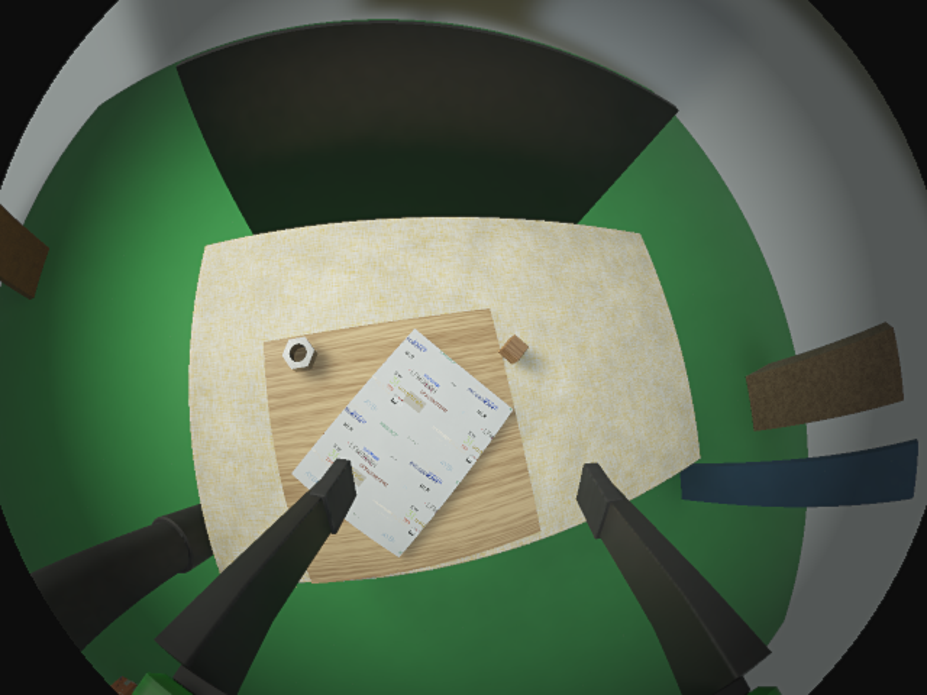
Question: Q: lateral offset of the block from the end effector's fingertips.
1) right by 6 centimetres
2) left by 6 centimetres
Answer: 1

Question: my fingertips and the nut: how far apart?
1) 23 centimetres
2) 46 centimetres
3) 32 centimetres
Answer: 3

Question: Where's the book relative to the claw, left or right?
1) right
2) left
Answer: 2

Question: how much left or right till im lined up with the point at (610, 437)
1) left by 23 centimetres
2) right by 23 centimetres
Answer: 2

